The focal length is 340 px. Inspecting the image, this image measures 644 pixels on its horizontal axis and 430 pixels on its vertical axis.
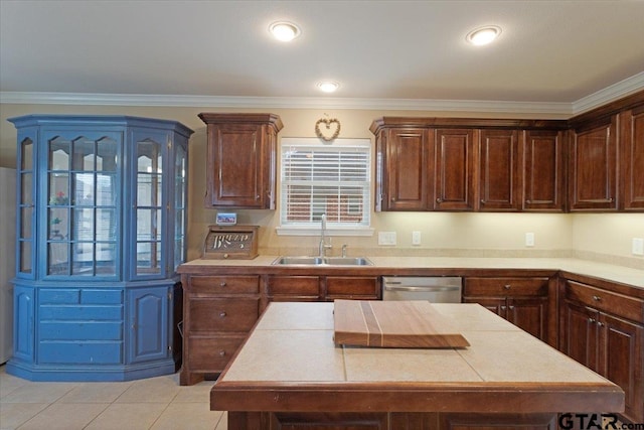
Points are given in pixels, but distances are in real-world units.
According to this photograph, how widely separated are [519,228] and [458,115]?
1.29 meters

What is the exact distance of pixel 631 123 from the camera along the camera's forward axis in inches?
97.2

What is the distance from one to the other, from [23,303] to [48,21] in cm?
223

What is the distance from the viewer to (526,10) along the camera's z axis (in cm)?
190

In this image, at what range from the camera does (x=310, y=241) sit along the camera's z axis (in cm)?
339

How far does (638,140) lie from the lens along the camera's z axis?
2.42 m

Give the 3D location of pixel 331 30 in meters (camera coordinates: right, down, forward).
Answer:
(0.06, -1.15, 2.11)

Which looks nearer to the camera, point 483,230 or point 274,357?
point 274,357

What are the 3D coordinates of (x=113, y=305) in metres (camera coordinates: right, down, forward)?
(-1.72, 0.74, 2.77)

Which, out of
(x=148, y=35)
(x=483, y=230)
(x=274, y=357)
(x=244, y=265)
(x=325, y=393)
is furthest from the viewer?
(x=483, y=230)

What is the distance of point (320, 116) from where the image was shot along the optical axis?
3385 millimetres

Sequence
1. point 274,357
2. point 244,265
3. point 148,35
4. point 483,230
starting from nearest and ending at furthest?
point 274,357 → point 148,35 → point 244,265 → point 483,230

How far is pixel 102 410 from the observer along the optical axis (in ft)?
7.77

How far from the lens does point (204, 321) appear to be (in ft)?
8.84

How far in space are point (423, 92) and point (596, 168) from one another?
5.14 feet

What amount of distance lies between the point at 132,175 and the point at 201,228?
0.83 metres

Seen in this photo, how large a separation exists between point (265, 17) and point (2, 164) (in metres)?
3.20

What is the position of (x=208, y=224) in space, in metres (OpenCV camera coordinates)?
(-1.14, 0.09, 3.39)

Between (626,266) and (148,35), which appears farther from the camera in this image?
(626,266)

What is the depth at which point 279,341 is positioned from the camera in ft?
3.73

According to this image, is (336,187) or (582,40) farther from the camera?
(336,187)

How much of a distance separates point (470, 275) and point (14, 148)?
4442mm

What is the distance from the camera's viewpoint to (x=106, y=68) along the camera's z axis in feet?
8.93
